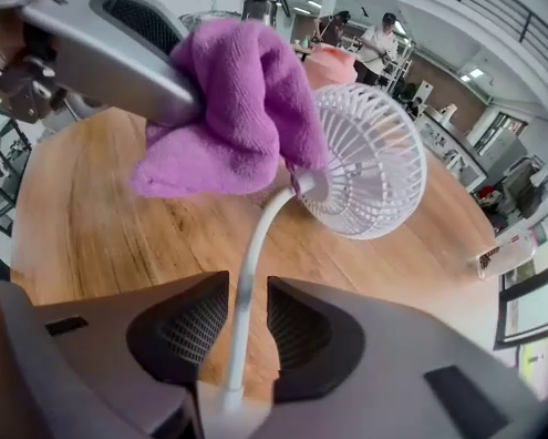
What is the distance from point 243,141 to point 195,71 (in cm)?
4.0

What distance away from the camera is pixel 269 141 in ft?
0.200

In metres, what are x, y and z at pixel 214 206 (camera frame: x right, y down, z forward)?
(-0.069, -0.014, 0.186)

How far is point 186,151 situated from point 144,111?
30 millimetres

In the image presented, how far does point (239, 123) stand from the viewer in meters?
0.056

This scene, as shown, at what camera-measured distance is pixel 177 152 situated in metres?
0.060

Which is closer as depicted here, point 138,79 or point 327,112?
point 138,79

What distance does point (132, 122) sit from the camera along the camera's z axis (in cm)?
22.5

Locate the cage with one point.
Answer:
(365,161)

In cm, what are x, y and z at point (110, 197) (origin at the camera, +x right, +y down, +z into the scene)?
(-20.9, -2.0, 15.4)

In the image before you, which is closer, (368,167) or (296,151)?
(296,151)

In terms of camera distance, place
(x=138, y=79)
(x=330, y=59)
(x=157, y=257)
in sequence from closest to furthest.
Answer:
(x=138, y=79) < (x=157, y=257) < (x=330, y=59)

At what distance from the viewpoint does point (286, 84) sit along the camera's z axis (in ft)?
0.180

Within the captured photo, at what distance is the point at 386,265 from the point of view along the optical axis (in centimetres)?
20.0

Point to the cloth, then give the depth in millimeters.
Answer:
(234, 101), 52 millimeters

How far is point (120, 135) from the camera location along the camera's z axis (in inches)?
7.99

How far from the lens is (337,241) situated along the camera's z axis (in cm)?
20.1
